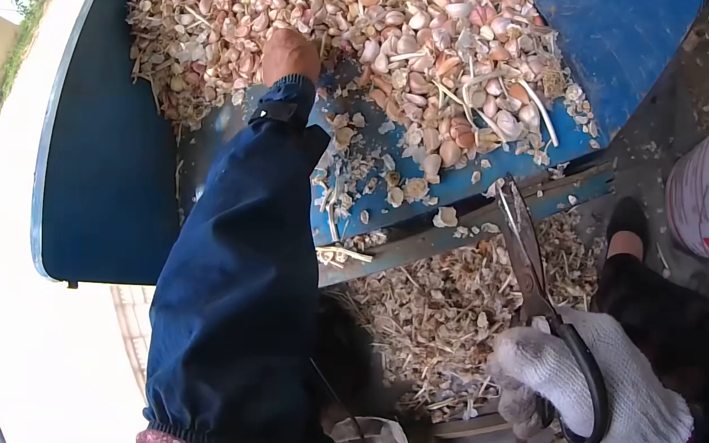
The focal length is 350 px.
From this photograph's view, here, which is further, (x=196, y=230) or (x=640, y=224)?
(x=640, y=224)

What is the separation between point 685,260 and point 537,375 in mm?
678

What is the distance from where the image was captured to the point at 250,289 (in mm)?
215

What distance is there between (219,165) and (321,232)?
0.164 metres

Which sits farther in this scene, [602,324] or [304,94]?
[304,94]

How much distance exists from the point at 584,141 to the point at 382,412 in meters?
0.720

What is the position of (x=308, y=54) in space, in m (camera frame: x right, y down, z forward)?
(-0.056, -0.188, 0.359)

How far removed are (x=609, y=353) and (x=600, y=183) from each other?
22.5 cm

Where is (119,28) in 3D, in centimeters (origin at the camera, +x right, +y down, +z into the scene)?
(-44.5, -33.4, 45.1)

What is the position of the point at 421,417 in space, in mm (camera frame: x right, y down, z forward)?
(140, 453, 691)

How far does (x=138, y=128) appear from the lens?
491mm

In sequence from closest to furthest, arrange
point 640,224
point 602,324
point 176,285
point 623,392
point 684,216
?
point 623,392 < point 602,324 < point 176,285 < point 684,216 < point 640,224

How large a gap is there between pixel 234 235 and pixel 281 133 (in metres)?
0.115

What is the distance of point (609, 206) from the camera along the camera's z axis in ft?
1.860

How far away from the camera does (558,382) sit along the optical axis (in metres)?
0.133

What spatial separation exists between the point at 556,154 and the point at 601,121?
63 mm

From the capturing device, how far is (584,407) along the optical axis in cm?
12.3

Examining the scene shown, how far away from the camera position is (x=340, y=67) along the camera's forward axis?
429 mm

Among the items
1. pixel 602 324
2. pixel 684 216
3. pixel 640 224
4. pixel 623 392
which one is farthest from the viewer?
pixel 640 224

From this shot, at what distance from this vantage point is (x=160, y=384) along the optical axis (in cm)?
15.0

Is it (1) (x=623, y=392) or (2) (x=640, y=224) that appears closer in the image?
(1) (x=623, y=392)

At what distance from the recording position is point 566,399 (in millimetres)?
130

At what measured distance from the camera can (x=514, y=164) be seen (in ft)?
1.059
